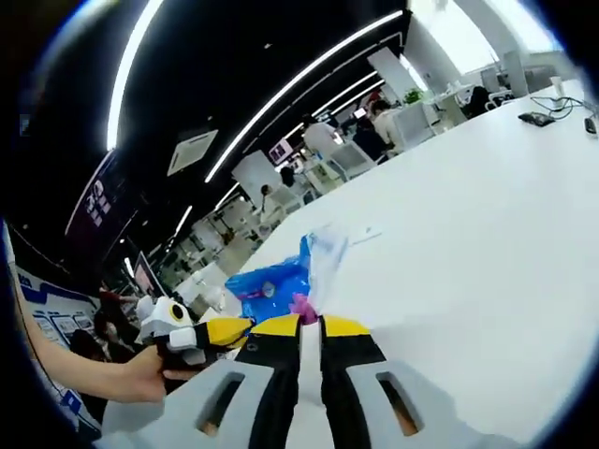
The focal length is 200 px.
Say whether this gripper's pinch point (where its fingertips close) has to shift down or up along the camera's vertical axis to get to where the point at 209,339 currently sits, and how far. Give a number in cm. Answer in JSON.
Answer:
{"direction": "down", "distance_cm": 5.6}

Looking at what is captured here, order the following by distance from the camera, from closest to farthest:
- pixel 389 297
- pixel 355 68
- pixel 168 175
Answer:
1. pixel 389 297
2. pixel 168 175
3. pixel 355 68

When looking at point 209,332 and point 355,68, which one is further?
point 355,68

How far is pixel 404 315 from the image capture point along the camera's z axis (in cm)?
20.6

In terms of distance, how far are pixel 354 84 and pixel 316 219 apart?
5.743 m

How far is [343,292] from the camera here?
326 millimetres

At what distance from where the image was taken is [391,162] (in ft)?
2.615

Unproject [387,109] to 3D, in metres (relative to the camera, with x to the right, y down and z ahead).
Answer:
(0.889, -1.345, 1.835)

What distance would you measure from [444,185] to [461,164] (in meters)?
0.107

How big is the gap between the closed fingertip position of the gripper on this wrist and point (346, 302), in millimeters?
190

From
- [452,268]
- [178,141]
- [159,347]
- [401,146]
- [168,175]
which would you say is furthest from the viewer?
[168,175]

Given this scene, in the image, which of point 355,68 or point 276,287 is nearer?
point 276,287

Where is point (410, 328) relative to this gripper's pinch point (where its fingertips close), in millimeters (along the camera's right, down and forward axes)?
(106, 61, 57)

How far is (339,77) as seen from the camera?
434.7cm

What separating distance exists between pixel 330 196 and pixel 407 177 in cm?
47.5

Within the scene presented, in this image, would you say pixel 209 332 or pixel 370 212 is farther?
pixel 370 212

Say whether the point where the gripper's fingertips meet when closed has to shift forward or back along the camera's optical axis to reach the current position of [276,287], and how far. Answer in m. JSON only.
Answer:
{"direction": "forward", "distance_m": 0.056}

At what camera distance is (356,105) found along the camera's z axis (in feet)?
16.042

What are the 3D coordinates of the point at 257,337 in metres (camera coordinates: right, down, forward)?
(-0.023, 0.050, 0.078)

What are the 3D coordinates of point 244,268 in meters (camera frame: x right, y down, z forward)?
(-0.308, 0.198, 0.901)

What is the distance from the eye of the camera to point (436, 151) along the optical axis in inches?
21.90

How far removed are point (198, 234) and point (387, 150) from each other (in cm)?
510.0

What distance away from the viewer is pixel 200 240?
16.333 feet

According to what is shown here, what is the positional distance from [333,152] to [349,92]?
4.175 metres

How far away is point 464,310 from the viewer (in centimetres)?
15.0

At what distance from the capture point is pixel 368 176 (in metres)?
0.850

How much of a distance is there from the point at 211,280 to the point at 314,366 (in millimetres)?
2116
